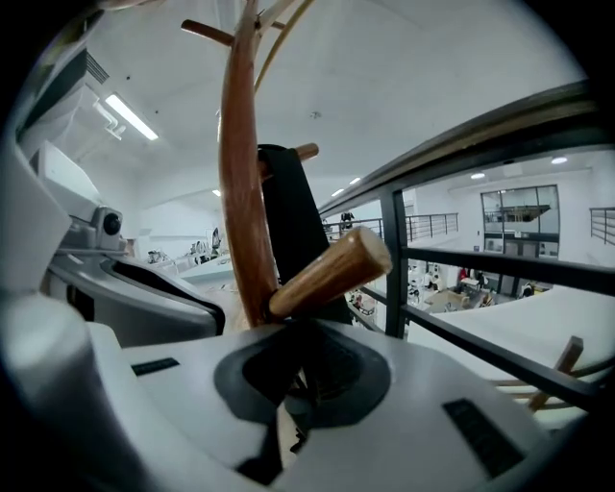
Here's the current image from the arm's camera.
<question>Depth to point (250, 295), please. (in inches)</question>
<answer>~4.3 inches</answer>
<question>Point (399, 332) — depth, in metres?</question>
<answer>~0.382 metres</answer>
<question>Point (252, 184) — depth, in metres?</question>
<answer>~0.108 metres</answer>
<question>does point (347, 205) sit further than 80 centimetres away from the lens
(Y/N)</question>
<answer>N</answer>
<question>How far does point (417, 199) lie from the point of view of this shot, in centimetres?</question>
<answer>~402.5 centimetres</answer>
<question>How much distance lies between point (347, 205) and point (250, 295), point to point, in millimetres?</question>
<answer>~576 millimetres</answer>
